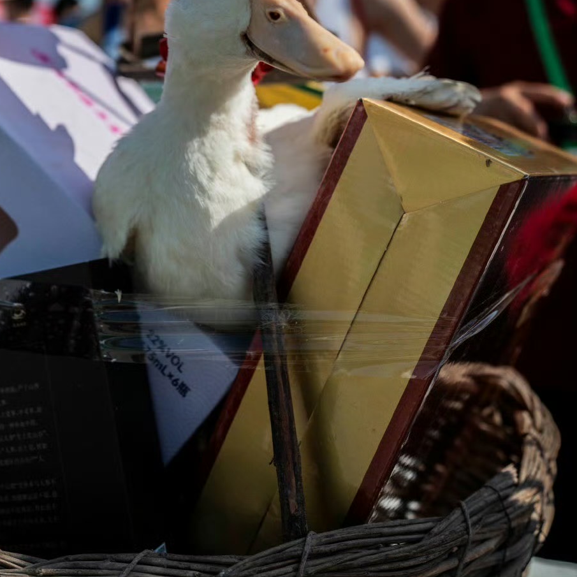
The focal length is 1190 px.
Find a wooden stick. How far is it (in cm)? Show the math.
Position in the image: (280, 398)
Edge pixels: (261, 211), (295, 537)
Span in the image = √((295 − 261)² + (537 − 211)²) = 328 px
True span ≈ 21.5 cm
Distance = focal length × true span / span in the image = 1190 × 21.5 / 328 = 78.0 cm
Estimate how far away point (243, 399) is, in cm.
82.8
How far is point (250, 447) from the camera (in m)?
0.824
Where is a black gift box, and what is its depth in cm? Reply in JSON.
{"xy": [35, 413], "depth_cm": 84.2}
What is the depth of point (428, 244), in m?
0.767
